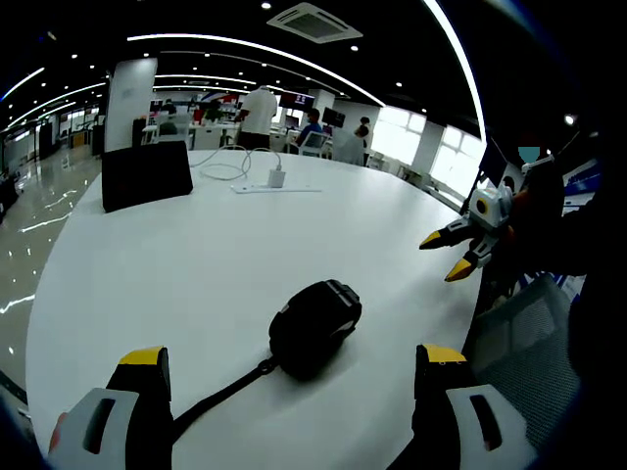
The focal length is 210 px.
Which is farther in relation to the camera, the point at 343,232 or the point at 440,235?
the point at 343,232

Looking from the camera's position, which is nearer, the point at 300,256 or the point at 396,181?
the point at 300,256

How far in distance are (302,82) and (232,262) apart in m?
7.034

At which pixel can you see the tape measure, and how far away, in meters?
(315, 326), 0.152 meters

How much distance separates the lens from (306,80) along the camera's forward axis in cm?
485.4

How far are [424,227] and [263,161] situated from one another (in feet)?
2.427

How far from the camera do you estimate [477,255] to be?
9.66 inches

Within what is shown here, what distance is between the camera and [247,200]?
0.486 m

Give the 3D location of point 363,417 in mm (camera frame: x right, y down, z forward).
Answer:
(63, 170, 150)

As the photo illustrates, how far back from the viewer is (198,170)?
1.969 feet

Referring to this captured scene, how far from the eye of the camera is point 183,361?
0.517ft

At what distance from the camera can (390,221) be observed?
627 mm

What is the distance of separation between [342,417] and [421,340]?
17.4cm

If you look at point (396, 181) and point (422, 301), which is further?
point (396, 181)

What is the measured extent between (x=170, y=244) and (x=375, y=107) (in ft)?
23.226

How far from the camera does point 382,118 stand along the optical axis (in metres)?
5.153

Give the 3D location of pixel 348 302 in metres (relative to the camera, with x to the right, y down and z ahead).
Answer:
(0.039, 0.044, 0.165)

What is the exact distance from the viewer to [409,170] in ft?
15.075
